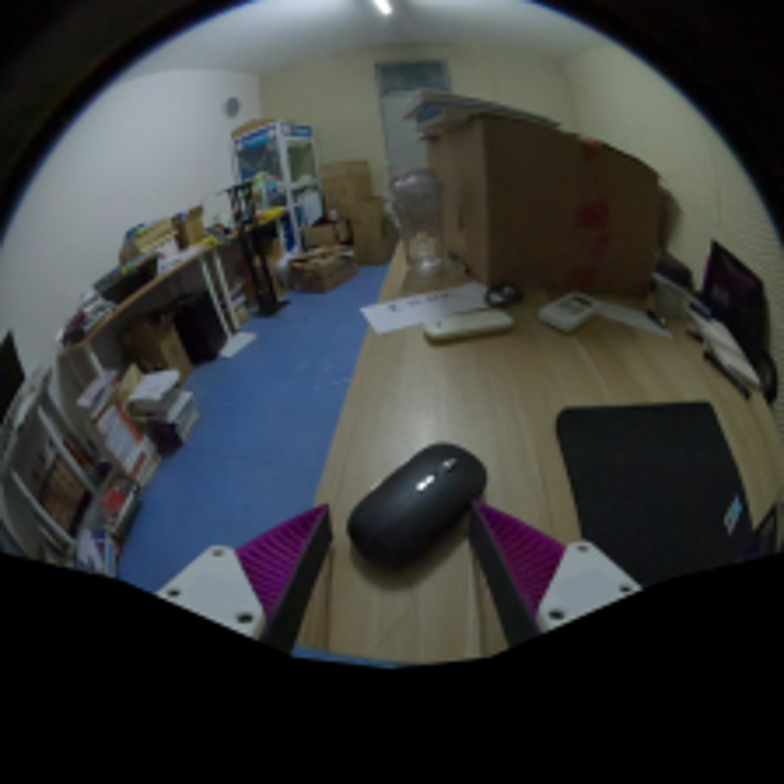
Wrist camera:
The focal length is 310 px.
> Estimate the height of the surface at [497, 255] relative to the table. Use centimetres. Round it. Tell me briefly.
Its height is 7 centimetres.
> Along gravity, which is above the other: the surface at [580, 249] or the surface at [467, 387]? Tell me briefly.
It's the surface at [580, 249].
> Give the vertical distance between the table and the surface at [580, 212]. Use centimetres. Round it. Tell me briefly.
Its height is 16 centimetres.
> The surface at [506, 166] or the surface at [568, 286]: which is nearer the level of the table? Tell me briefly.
It's the surface at [568, 286].
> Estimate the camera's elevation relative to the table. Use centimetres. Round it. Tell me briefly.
The camera is at 20 centimetres.
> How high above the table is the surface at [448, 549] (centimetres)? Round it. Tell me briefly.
Its height is 0 centimetres.
